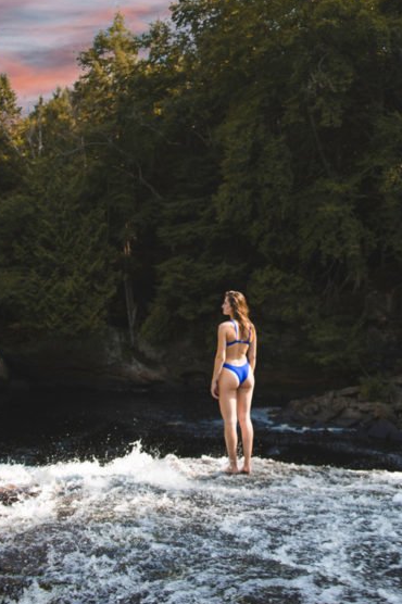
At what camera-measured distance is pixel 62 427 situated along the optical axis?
63.9 ft

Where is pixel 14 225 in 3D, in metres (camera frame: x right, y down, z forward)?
(-7.60, -3.16, 29.93)

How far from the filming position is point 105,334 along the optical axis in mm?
28578

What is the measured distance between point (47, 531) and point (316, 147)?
18.7 meters

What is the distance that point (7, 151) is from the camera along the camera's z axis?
1594 inches

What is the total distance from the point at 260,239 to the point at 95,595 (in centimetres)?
2075

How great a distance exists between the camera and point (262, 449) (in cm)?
1590

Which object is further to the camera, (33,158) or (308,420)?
(33,158)

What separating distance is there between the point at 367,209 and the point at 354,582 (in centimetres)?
1855

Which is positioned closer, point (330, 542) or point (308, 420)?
point (330, 542)

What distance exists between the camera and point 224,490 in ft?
29.4

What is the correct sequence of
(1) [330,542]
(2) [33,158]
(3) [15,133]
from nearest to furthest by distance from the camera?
(1) [330,542], (2) [33,158], (3) [15,133]

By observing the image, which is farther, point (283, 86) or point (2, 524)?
point (283, 86)

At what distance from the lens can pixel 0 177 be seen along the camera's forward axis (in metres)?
39.2

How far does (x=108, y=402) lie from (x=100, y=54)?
26.0 metres

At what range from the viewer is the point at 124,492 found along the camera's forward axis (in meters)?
8.88

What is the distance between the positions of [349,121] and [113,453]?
14.1 meters

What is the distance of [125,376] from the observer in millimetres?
27611

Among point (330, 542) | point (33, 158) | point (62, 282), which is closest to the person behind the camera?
point (330, 542)

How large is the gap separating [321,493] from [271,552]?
211 centimetres

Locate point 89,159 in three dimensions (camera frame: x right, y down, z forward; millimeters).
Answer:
(-4760, -6115, 30836)

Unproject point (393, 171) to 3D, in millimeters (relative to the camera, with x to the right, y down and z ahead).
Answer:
(5433, -3678, 19910)

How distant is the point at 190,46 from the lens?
97.1 feet
